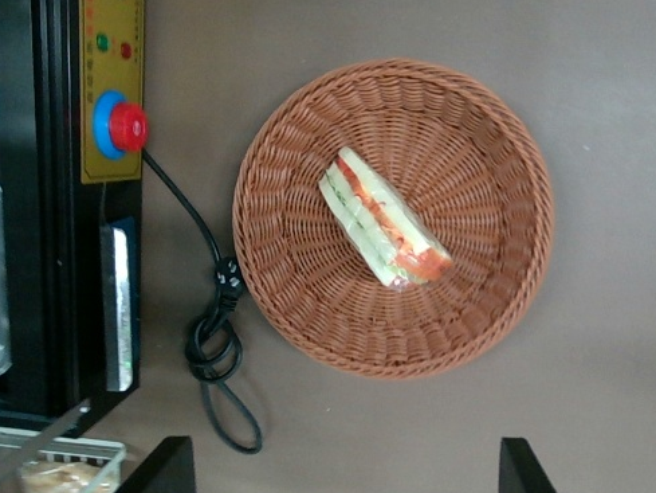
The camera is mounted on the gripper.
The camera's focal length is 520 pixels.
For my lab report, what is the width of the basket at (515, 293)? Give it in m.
0.29 m

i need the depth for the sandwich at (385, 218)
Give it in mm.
428 mm

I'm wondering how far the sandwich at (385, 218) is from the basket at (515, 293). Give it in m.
0.15 m

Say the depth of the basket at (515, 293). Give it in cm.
49 cm

